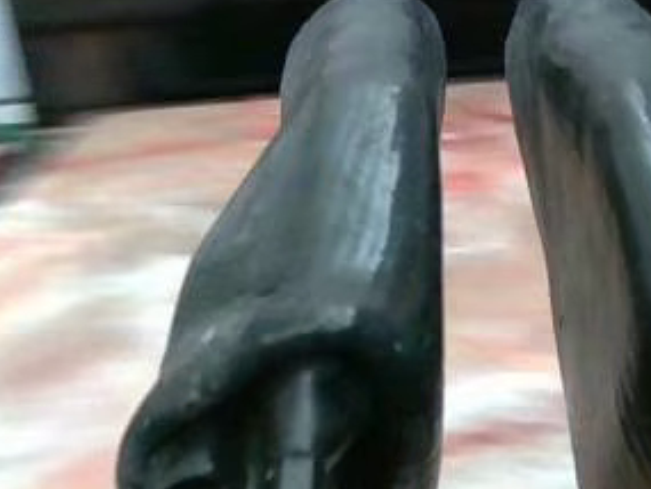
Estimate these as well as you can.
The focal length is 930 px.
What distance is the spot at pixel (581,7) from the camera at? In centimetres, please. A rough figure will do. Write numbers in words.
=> Eight centimetres
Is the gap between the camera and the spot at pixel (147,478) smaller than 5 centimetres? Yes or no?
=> No
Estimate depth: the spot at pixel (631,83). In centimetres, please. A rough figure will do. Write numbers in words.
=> Seven centimetres
